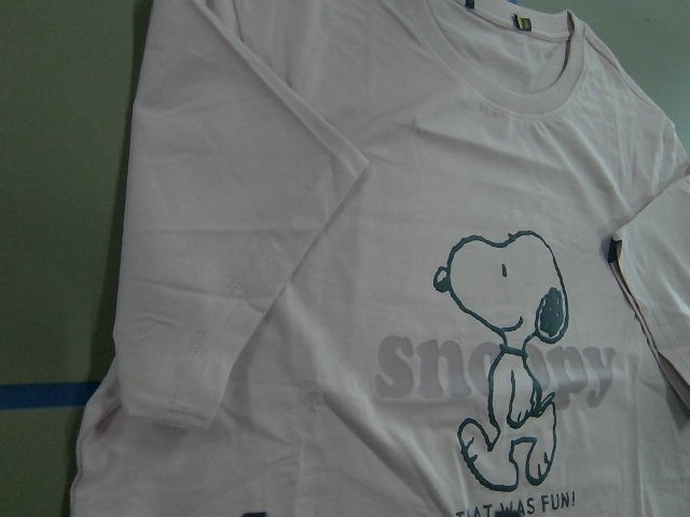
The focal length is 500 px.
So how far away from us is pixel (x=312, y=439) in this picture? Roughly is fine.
about 0.26 metres
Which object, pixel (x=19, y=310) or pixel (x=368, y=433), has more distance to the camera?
pixel (x=368, y=433)
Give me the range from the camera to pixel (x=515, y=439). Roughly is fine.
about 0.33 metres
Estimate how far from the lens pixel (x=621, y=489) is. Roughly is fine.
about 0.37 metres
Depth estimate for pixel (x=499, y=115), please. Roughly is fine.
about 0.36 metres
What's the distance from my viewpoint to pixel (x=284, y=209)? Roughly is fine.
about 0.27 metres
